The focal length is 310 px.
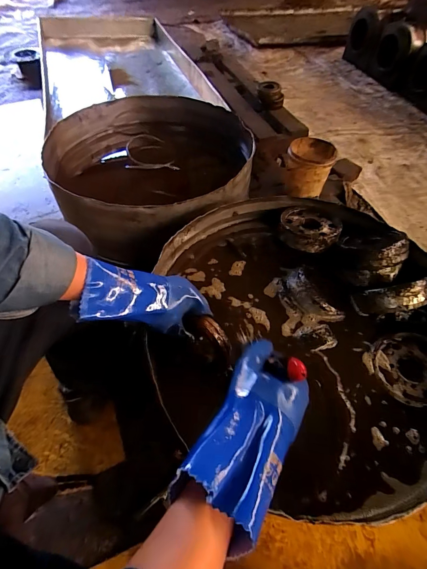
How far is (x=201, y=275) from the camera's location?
0.597 metres

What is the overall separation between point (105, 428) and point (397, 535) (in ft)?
2.016

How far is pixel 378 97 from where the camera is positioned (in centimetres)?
141.2

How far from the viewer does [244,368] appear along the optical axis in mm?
339

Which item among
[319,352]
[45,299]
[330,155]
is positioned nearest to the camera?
[45,299]

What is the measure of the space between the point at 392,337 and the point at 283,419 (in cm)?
32.6

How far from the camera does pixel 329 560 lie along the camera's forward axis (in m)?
0.561

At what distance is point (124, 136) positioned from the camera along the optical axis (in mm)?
951

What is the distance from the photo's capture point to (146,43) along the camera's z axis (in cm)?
158.7

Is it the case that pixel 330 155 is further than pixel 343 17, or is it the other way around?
pixel 343 17

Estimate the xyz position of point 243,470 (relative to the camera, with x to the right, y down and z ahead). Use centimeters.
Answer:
(2.5, 15.3, 25.6)

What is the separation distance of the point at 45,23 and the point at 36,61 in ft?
0.569

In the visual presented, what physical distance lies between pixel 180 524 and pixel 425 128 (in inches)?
63.70

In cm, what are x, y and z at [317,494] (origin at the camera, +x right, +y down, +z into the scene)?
(13.4, 27.0, 39.8)

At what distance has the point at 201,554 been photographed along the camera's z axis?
22.1 centimetres

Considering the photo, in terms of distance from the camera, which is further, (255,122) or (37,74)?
(37,74)

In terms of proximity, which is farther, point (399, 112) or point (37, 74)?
point (37, 74)

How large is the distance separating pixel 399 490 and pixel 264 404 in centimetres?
26.2

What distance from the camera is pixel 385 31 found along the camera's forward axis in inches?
52.46

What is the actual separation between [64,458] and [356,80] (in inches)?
72.14

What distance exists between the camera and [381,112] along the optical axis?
1.361m

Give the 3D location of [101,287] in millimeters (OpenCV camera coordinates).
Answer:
(-140, 4, 391)

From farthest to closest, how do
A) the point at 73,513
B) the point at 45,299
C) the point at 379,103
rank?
1. the point at 379,103
2. the point at 73,513
3. the point at 45,299
